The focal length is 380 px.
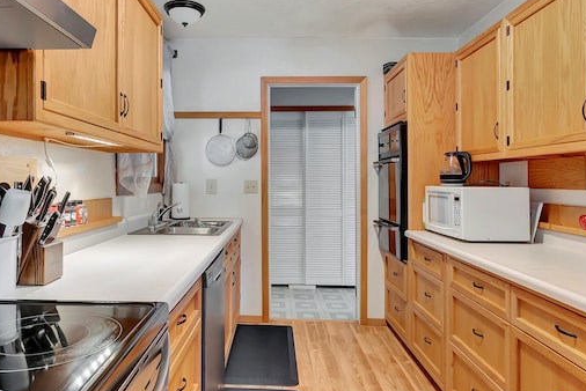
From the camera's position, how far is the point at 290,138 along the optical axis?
426 cm

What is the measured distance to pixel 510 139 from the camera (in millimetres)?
2078

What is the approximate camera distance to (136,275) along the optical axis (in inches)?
49.6

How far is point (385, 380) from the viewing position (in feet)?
7.73

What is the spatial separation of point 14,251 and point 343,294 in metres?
3.47

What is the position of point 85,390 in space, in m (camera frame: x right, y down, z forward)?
(-0.32, 0.30, 0.58)

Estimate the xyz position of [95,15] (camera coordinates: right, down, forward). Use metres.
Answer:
(-0.69, -0.63, 1.27)

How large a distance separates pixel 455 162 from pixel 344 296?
6.77 ft

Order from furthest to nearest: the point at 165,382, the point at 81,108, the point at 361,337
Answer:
the point at 361,337 > the point at 81,108 > the point at 165,382

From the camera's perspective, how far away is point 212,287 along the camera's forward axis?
166 centimetres

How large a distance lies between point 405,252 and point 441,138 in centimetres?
83

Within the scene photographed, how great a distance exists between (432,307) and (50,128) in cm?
214

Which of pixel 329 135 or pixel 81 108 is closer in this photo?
pixel 81 108

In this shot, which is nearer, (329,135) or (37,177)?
(37,177)

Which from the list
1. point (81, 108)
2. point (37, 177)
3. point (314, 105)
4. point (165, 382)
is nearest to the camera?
point (165, 382)

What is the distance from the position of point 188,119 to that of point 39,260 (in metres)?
2.20

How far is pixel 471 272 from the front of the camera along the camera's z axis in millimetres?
1848

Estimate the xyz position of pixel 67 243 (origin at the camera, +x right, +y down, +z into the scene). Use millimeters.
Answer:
(-990, 211, 1607)

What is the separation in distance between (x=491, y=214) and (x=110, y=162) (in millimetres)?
2170

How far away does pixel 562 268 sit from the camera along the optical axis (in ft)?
5.14

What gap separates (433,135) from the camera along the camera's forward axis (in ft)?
8.75

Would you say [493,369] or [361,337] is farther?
[361,337]

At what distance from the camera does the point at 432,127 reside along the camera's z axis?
2.66m
